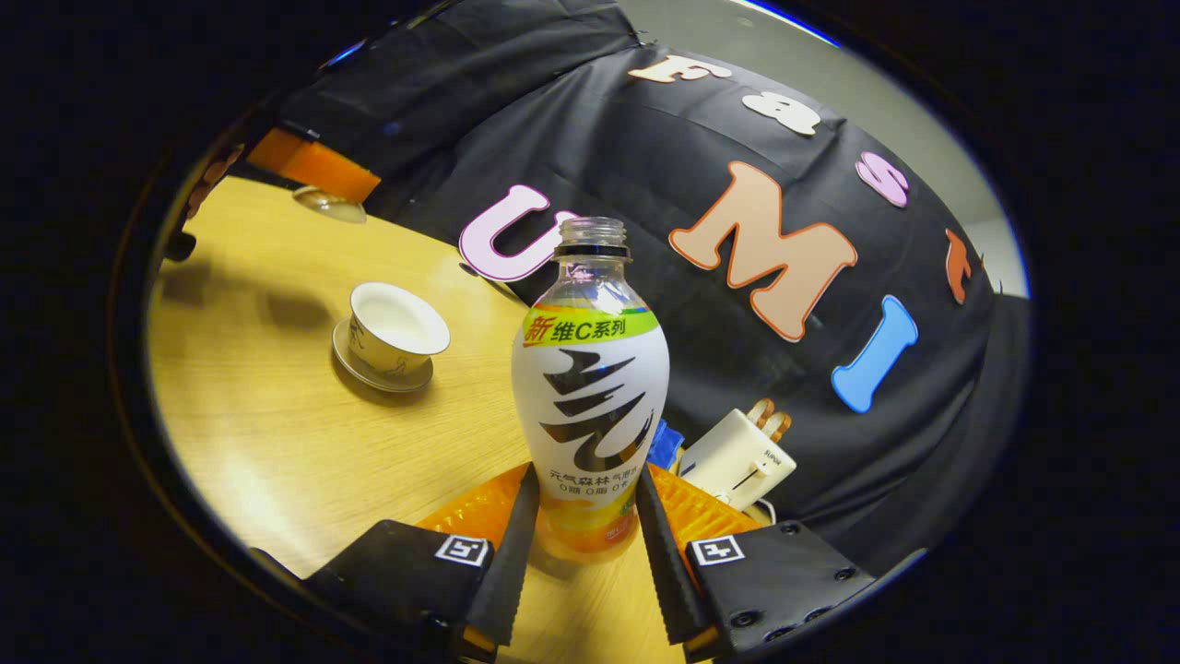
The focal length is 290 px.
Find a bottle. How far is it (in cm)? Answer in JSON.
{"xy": [592, 347], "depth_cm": 8.8}
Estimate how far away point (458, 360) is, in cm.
29.1
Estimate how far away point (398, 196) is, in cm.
61.4
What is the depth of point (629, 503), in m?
0.115
